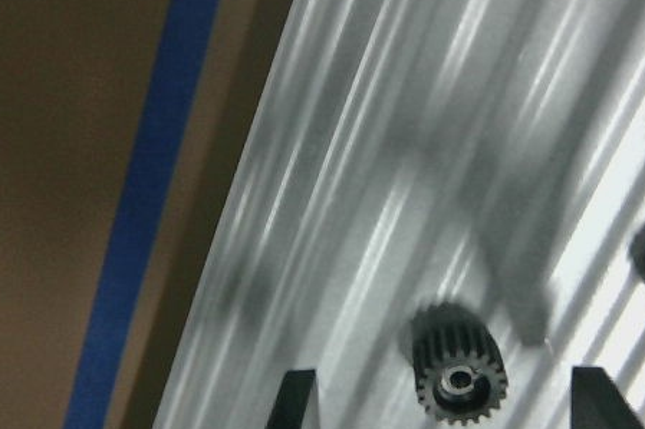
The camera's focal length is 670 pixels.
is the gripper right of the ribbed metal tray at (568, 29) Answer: no
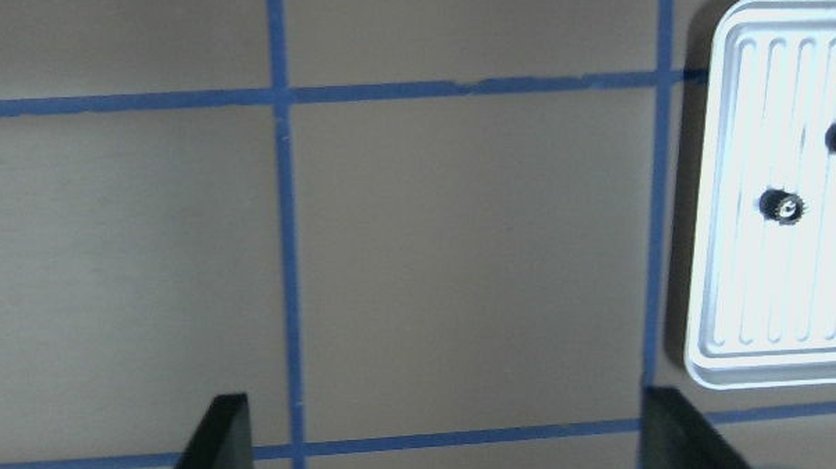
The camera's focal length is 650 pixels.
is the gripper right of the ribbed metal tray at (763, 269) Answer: no
